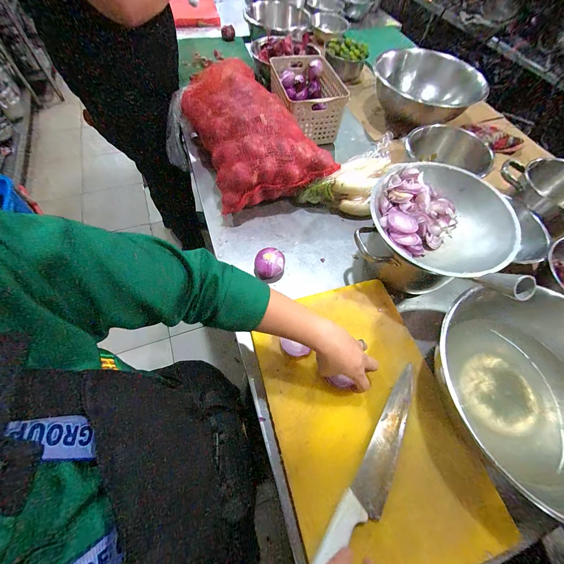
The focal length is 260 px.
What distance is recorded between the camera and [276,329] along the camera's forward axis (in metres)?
0.357

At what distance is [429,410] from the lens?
44.4cm

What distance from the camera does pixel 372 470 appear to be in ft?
1.264

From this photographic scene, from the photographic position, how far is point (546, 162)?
676 millimetres

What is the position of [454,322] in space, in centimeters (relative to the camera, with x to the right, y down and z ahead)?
(33.8, 7.9, 50.1)

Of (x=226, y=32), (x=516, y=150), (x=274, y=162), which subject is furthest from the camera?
(x=226, y=32)

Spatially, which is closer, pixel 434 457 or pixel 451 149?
pixel 434 457

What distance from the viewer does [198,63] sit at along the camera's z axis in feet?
3.301

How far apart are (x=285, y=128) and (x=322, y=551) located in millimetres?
759

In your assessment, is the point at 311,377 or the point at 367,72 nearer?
the point at 311,377

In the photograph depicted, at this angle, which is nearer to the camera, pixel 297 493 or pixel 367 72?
pixel 297 493

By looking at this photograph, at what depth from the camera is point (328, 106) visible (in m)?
0.733

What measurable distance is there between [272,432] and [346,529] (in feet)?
0.508

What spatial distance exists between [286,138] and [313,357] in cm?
49.3

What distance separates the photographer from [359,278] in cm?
59.4

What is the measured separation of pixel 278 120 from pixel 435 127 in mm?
493

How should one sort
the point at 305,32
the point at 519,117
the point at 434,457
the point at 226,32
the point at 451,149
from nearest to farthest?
the point at 434,457 < the point at 451,149 < the point at 305,32 < the point at 226,32 < the point at 519,117

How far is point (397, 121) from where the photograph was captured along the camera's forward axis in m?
0.929

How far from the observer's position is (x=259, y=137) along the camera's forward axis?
1.863ft

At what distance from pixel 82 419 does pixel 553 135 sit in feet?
9.800

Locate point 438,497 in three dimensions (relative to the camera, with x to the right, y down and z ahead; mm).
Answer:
(236, 323, 384)

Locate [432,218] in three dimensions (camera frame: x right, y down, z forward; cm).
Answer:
(30.8, -13.0, 52.3)

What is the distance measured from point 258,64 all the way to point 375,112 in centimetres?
47.2
